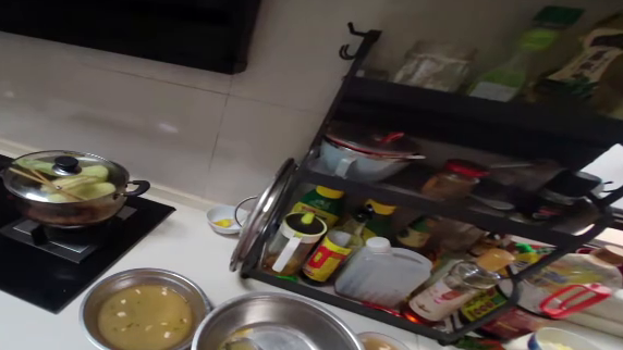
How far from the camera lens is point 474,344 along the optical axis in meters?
0.713

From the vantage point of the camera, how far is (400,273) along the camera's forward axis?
67.1cm

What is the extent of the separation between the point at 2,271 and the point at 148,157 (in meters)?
0.623

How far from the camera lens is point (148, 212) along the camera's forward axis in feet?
2.534

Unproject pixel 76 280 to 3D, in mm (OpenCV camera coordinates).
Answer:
(-433, 261, 510)

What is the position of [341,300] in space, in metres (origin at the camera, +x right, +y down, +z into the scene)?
(0.061, 0.347, 0.722)

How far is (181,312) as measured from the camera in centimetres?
52.2

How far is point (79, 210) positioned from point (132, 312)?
274mm

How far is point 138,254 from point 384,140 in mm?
563

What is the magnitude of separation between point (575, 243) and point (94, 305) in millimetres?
736

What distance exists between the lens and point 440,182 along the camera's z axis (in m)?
0.608

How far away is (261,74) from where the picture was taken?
688 millimetres

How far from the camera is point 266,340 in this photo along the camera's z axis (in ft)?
1.771

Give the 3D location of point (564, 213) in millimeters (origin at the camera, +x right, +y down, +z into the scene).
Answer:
(328, 79, 598)

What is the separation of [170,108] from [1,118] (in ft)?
2.067

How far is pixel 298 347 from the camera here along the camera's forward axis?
539mm

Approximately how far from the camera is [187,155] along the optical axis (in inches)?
40.89
